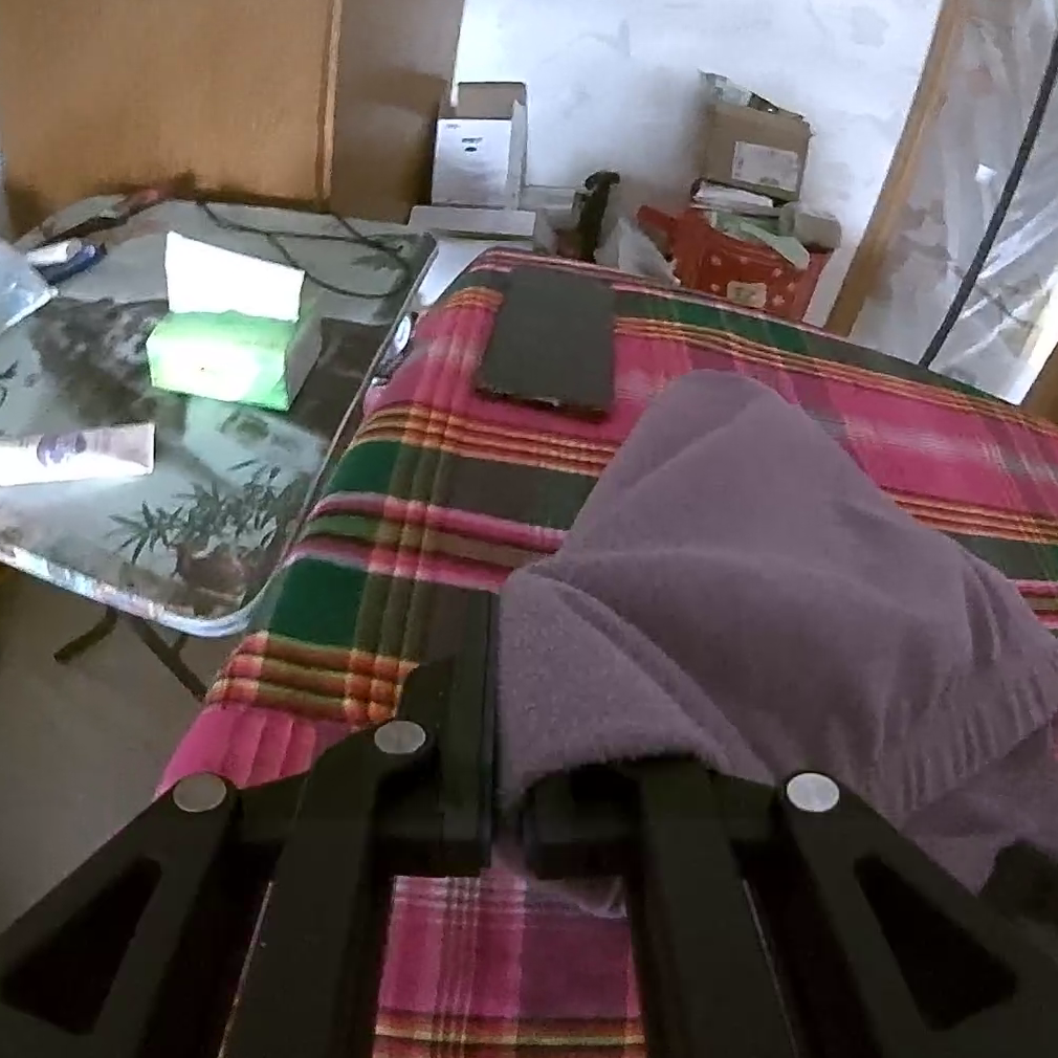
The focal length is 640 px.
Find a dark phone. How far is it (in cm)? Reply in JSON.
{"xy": [550, 350], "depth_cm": 38.9}
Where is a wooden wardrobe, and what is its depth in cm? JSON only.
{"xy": [200, 57], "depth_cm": 75.7}
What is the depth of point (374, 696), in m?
0.220
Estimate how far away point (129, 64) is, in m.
0.775
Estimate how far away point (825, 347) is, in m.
0.480
